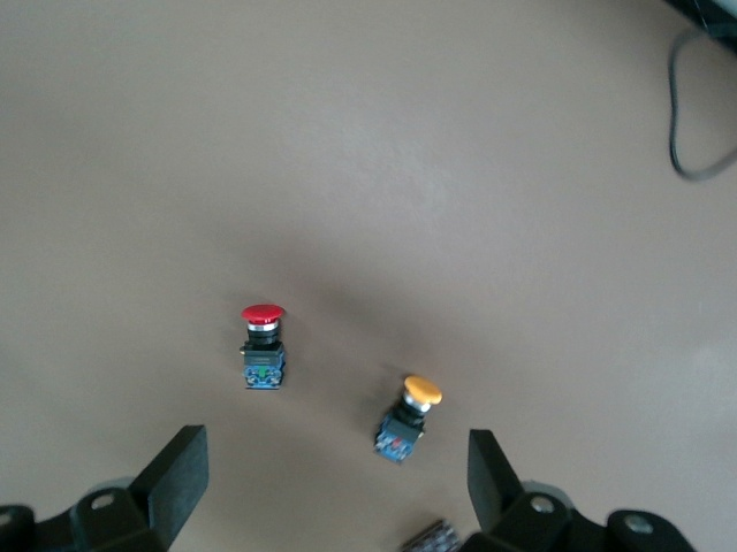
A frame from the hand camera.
Along the camera's viewing axis, the point at (58, 51) is sixteen inches out.
The depth of the point at (600, 336) is seventeen inches.
The z-distance from the camera to the point at (415, 446) is eighteen inches.
The distance from the camera to the point at (297, 465) is eighteen inches.
The z-distance from the camera to the point at (25, 216) is seventeen inches.
The camera is separated from the point at (594, 228) by seventeen inches.
From the viewpoint of this photo, the point at (461, 216) is seventeen inches away.
